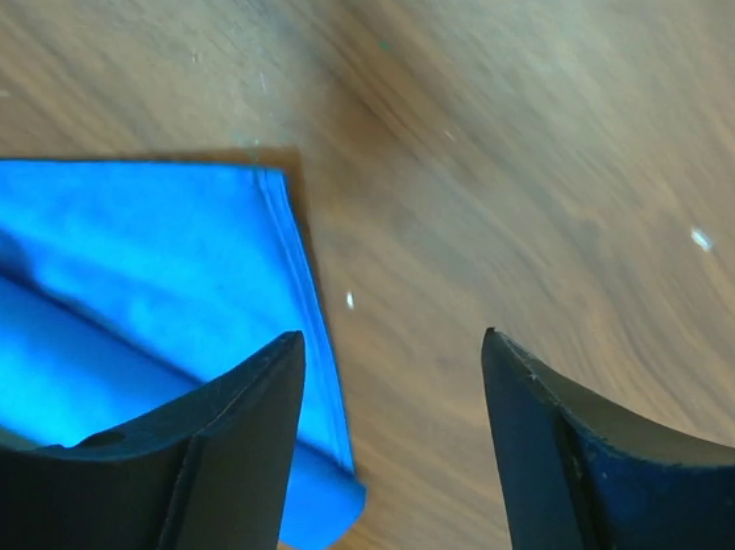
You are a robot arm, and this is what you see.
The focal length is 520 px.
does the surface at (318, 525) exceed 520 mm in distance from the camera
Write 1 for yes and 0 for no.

0

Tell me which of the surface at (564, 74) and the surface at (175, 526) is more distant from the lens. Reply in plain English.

It would be the surface at (564, 74).

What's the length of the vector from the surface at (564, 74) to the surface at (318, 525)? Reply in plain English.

Looks like 233 mm.

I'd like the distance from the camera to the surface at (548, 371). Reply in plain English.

107 mm, roughly.

